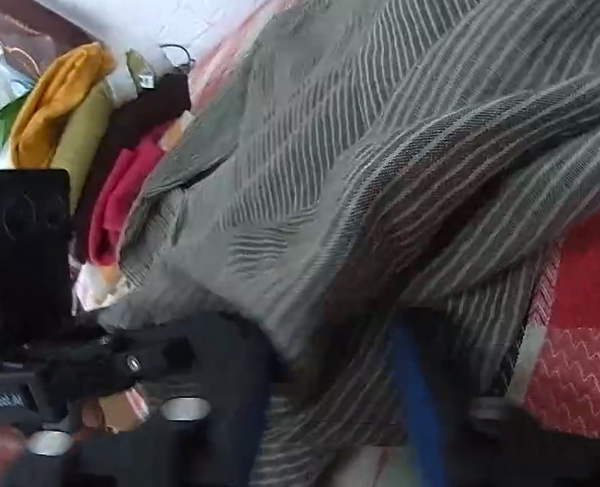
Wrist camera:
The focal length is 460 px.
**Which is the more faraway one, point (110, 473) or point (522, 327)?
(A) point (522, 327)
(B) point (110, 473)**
(A)

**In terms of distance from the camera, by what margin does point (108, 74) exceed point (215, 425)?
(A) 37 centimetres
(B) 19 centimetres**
(A)

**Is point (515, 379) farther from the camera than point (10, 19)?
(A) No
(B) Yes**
(A)

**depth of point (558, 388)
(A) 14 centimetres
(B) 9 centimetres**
(B)

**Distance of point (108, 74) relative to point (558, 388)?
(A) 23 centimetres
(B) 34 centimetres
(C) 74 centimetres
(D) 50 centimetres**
(D)

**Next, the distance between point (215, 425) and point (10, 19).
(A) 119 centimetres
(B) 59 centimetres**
(A)

